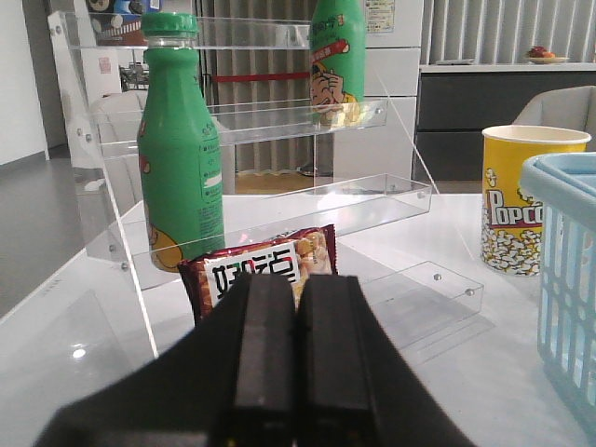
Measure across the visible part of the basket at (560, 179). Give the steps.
Real span: about 20.0 cm
Opposite edges: (558, 154), (558, 392)
Span in the image = 392 - 154 = 238 px
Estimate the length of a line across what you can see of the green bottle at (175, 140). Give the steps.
Real span: about 6.2 cm
Opposite edges: (138, 144), (218, 136)
Span in the image = sqrt((218 - 138)^2 + (144 - 136)^2) = 80 px
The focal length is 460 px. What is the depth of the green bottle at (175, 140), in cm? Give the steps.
Depth = focal length * real span / span in the image = 460 * 6.2 / 80 = 35.6 cm
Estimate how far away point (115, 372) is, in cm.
42.1
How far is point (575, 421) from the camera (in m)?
0.354
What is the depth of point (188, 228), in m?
0.375
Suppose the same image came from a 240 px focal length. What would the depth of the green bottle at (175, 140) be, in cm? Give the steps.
Depth = focal length * real span / span in the image = 240 * 6.2 / 80 = 18.6 cm
